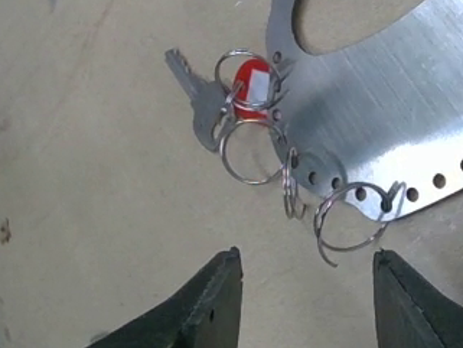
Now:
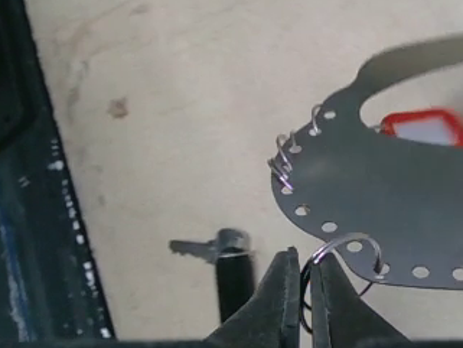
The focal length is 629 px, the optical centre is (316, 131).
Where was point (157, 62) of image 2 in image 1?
[23, 175]
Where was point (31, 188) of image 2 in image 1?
out of view
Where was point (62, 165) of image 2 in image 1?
out of view
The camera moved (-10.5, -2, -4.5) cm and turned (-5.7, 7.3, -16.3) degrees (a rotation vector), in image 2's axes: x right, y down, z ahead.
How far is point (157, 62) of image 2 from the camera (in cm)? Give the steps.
Same point in image 1: (23, 175)
Lens distortion: small
With the camera's turn undone = (23, 175) rotated by (5.7, -7.3, 16.3) degrees = (-73, 12)
Parallax in x = -73 - 157 = -230 px
Pixels from centre = -73 - 316 = -389 px
Depth = (focal length * move right - pixels from centre * move ahead) / parallax = (629 * (-10.5) - (-389) * (-4.5)) / (-230) = (-6604.5 - 1750.5) / (-230) = -8355 / (-230) = 36.3 cm
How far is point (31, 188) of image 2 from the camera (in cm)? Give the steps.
Same point in image 1: out of view, so can't triangulate
Depth by eye: about 40.1 cm
